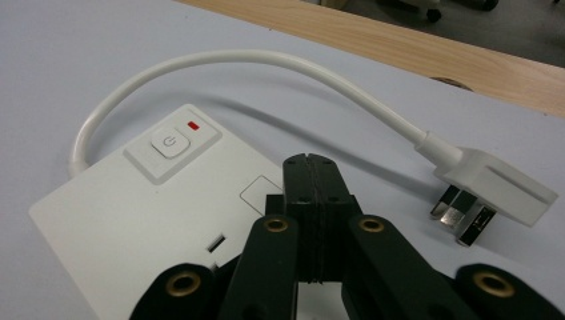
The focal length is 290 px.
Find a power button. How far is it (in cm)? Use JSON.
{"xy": [172, 142], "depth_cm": 13.4}
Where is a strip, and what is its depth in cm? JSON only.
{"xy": [133, 226], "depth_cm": 11.2}
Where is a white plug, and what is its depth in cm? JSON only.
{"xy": [489, 194], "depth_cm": 11.3}
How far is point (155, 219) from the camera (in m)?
0.113
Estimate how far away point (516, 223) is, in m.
0.139
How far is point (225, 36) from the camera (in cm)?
23.4
